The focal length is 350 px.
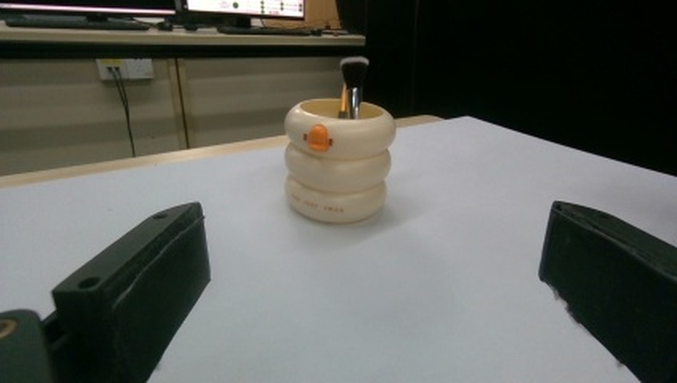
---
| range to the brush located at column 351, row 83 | 13.4 in |
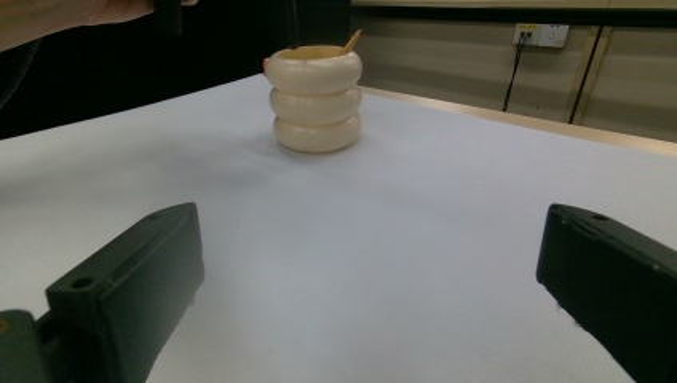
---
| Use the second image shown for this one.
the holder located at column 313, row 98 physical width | 3.8 in |
